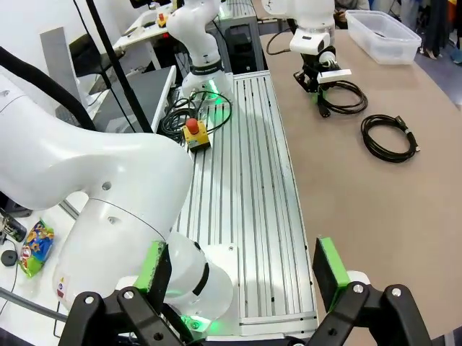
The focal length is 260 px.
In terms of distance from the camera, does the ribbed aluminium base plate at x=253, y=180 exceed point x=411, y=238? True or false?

True.

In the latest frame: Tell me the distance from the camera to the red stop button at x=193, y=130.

0.821 meters.

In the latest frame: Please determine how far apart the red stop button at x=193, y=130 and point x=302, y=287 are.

0.564 meters.

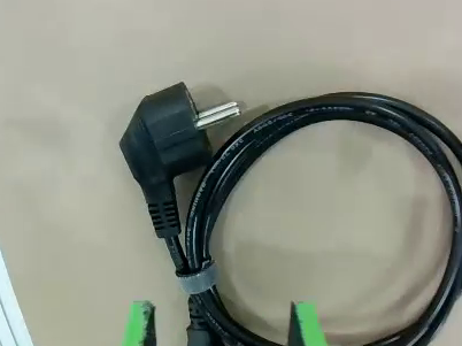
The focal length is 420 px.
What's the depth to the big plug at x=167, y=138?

0.169 meters.

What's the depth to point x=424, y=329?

0.192 meters.

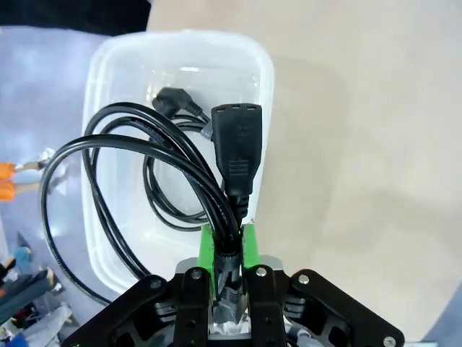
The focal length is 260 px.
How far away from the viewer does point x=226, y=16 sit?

0.311 meters.

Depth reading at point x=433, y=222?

0.291 meters.

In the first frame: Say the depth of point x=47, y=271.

0.625 meters.

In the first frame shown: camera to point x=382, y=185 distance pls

0.495 meters.

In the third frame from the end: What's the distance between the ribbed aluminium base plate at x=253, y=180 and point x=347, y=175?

0.292 meters.

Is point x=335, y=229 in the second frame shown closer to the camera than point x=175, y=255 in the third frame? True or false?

True.

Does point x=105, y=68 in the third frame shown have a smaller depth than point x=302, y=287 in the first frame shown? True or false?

True.

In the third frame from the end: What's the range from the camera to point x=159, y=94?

1.048 meters.

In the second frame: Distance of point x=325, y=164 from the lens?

0.192 meters.

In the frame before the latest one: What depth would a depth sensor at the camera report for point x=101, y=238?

0.219 meters.

